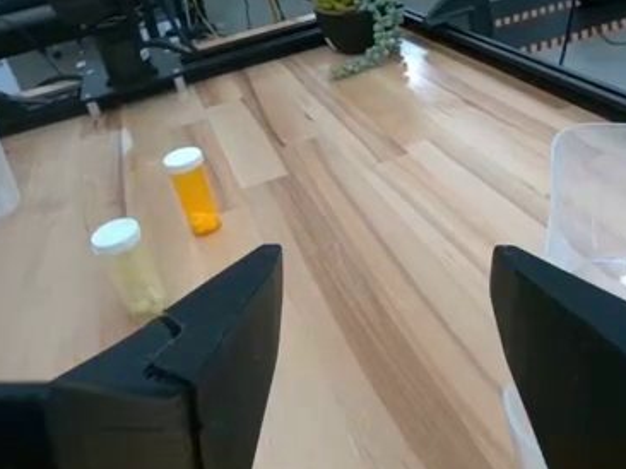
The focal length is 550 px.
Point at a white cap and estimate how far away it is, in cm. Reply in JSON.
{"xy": [115, 237], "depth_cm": 30.3}
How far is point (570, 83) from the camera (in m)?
0.493
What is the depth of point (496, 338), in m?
0.274
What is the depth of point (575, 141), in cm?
27.9
